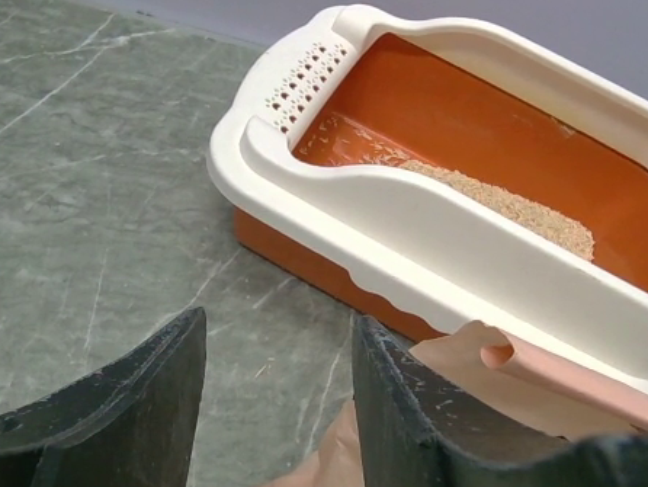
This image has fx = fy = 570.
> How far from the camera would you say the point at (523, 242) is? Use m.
0.356 m
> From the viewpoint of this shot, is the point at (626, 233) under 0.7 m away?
yes
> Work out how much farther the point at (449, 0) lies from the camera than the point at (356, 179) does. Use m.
0.272 m
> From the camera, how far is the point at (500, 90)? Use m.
0.552 m
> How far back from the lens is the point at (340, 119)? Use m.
0.617 m
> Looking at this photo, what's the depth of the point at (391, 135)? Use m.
0.618 m
